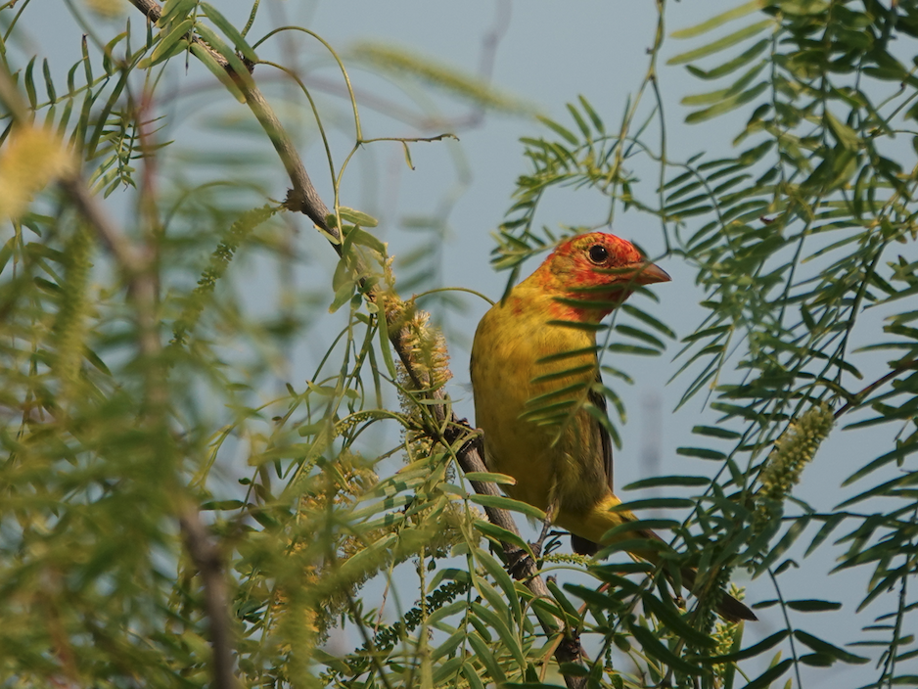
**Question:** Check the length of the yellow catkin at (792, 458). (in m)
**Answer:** I'd guess 0.042m.

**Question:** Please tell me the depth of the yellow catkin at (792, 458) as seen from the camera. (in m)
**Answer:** Its depth is about 0.493m.

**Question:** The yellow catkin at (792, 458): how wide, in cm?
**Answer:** My estimate is 1.1cm.

